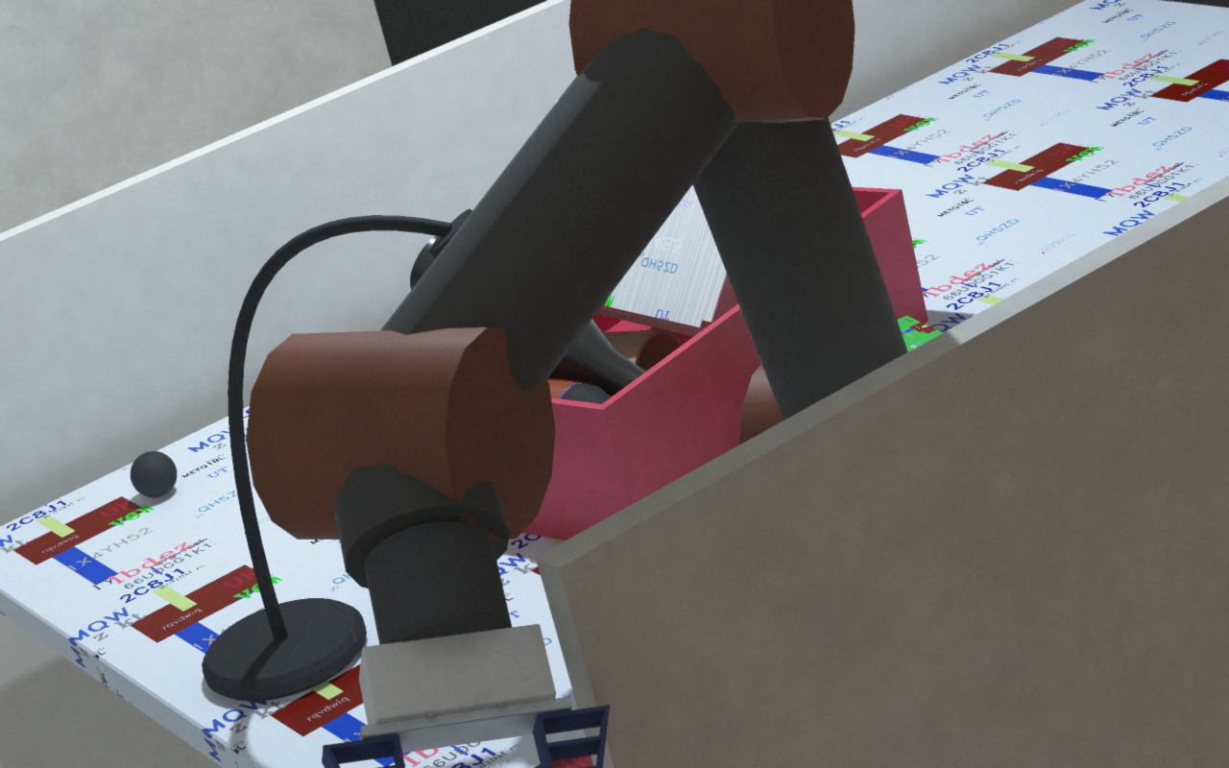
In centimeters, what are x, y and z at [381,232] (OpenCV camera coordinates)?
(-22.0, -14.3, 244.0)

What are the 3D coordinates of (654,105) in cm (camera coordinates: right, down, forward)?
(2.0, -14.3, 132.5)

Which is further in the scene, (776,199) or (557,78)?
(557,78)

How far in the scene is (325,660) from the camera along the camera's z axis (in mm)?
1837

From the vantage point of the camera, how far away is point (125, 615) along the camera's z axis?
2015 mm

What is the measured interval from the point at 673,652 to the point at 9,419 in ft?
3.730

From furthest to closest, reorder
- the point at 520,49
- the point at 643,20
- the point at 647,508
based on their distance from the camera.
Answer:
the point at 520,49 → the point at 643,20 → the point at 647,508

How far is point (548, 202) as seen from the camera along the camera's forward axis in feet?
4.291

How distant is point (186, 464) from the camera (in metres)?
2.262

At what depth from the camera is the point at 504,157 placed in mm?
2503

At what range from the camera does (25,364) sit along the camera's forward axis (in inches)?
88.85

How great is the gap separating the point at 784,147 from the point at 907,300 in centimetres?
77.6

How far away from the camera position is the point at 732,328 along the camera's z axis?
1.967m

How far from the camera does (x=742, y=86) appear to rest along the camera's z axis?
1.332 metres

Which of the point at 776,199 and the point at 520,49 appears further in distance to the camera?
the point at 520,49

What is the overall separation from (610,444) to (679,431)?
0.076 metres

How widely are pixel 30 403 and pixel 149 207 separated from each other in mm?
202

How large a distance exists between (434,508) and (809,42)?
0.320m

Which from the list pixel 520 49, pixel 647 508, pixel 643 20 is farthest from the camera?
pixel 520 49

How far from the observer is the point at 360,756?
3.983 ft

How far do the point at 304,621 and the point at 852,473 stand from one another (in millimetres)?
685

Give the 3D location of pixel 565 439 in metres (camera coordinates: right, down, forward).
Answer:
(-0.036, 0.041, 1.902)

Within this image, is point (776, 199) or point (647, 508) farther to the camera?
point (776, 199)
